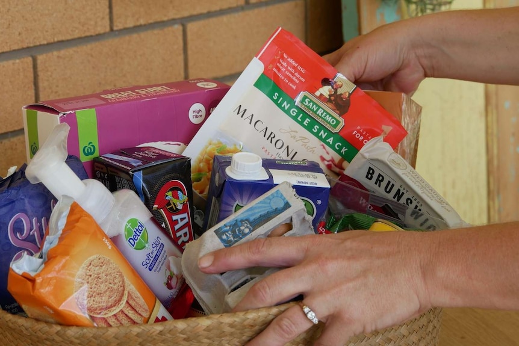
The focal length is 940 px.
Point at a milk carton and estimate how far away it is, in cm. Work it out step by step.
Location: (261, 180)
Edges: (209, 187), (328, 182)
Size in pixels = √((328 − 209)² + (187 − 182)²) = 119 px
True size ≈ 11.8 cm
Distance from the camera = focal length × true size / size in pixels = 940 × 11.8 / 119 = 93.2 cm
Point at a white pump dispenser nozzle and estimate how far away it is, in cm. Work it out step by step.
Location: (66, 178)
Edges: (40, 148), (106, 215)
Size in pixels = √((106 − 40)² + (215 − 148)²) = 94 px
True size ≈ 8.4 cm
Distance from the camera = focal length × true size / size in pixels = 940 × 8.4 / 94 = 84.0 cm
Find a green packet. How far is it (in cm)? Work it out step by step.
Location: (350, 222)
Edges: (326, 225), (376, 218)
Size in pixels = √((376 − 326)² + (225 − 218)²) = 50 px
True size ≈ 5.2 cm
Distance from the camera = focal length × true size / size in pixels = 940 × 5.2 / 50 = 97.8 cm
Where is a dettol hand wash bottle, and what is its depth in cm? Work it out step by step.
Location: (114, 218)
Edges: (41, 146), (189, 303)
Size in pixels = √((189 − 41)² + (303 − 146)²) = 216 px
True size ≈ 20.0 cm
Distance from the camera = focal length × true size / size in pixels = 940 × 20.0 / 216 = 87.0 cm
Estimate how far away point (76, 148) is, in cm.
95.5
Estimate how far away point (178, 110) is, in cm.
102.5
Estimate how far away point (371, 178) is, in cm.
101.1
